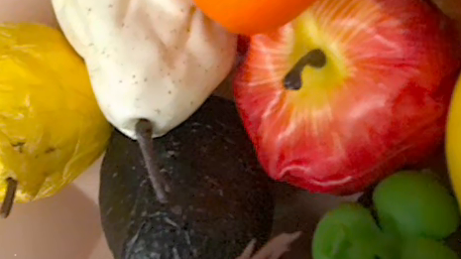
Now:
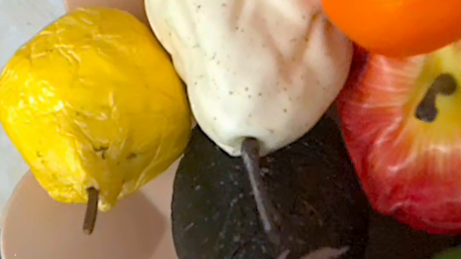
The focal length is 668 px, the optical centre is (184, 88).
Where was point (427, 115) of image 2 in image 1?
[294, 84]
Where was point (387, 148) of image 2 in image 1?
[272, 119]
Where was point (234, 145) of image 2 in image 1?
[130, 128]
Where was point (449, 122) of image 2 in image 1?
[318, 89]
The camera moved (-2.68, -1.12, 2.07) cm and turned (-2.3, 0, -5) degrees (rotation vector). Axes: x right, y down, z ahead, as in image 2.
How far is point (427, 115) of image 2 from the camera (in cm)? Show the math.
Match in image 1: (294, 84)
Lens distortion: small
With the camera's turn undone = (294, 84) rotated by (2.3, 0, 5) degrees = (295, 67)
Disparity in x = 295 - 427 = -132 px
Pixels from centre = 295 - 184 = 111 px
Depth = (focal length · move right - pixels from centre · move ahead) / disparity = (668 · (-2.68) - 111 · 2.07) / (-132) = (-1790.24 - 229.77) / (-132) = -2020.01 / (-132) = 15.3 cm
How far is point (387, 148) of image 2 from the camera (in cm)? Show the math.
Match in image 1: (272, 119)
Lens distortion: small
With the camera's turn undone = (272, 119) rotated by (2.3, 0, 5) degrees = (270, 100)
Disparity in x = 270 - 387 = -117 px
Pixels from centre = 270 - 184 = 86 px
Depth = (focal length · move right - pixels from centre · move ahead) / disparity = (668 · (-2.68) - 86 · 2.07) / (-117) = (-1790.24 - 178.02) / (-117) = -1968.26 / (-117) = 16.8 cm
